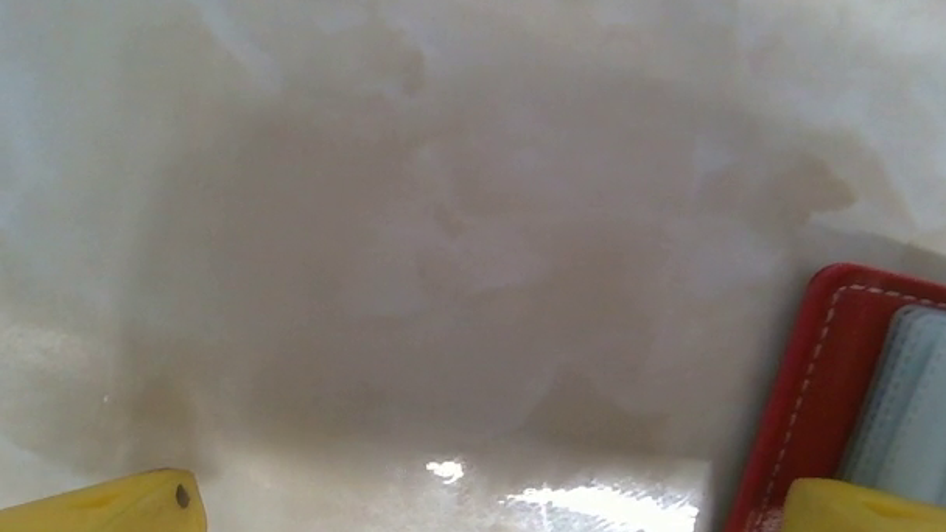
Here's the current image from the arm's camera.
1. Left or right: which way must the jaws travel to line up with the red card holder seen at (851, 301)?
Right.
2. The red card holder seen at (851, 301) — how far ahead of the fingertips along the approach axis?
Approximately 1.7 cm.
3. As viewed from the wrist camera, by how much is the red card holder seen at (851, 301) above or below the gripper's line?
Up: 2.7 cm.
